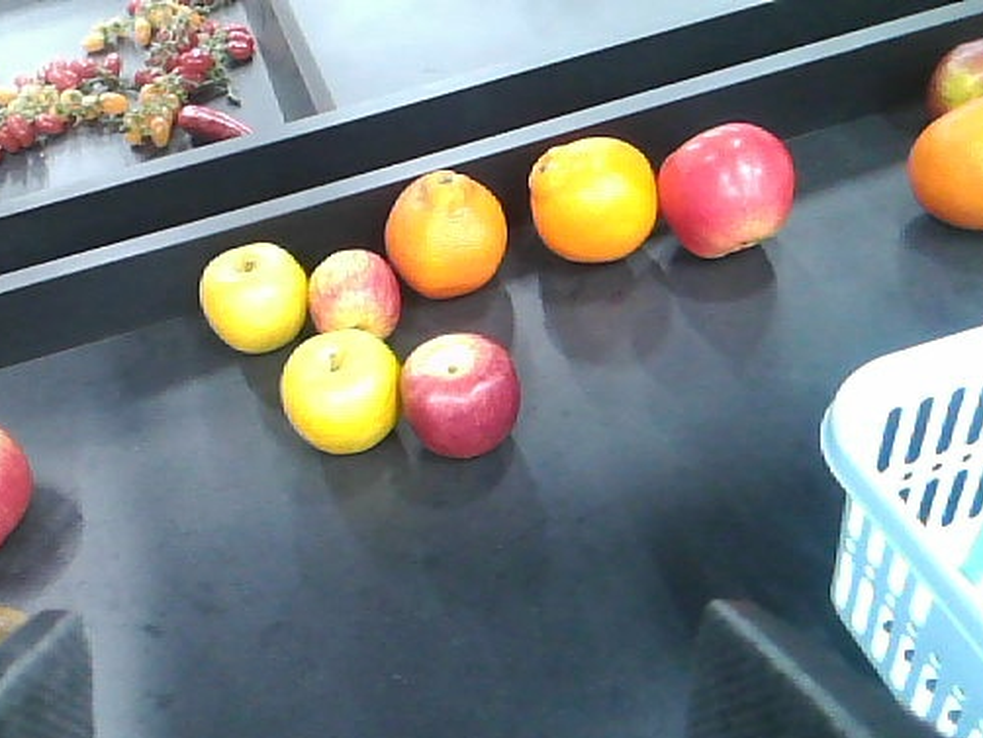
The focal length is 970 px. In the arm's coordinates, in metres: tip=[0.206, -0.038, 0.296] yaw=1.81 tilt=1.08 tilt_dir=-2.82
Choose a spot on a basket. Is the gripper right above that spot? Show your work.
Basket: pixel (933, 431)
Spot straight below the gripper: below the image
Gap right in the image: about 0.223 m
Gap up in the image: about 0.245 m
Image right, in the arm's axes = (cos(yaw), sin(yaw)) = (cos(1.81), sin(1.81)) = (-0.237, 0.972)
Image up, in the arm's axes = (-sin(yaw), cos(yaw)) = (-0.972, -0.237)
Move = gap right * image right + gap up * image up = 0.223 * (-0.237, 0.972) + 0.245 * (-0.972, -0.237) = (-0.291, 0.159) m
Goal = tip + move = (0.206, -0.038) + (-0.291, 0.159) = (-0.085, 0.121) m
Distance to move = sqrt((-0.291)^2 + 0.159^2) = 0.332 m
Lined up (within 0.02 m)? 0.332 >= 0.02, so no
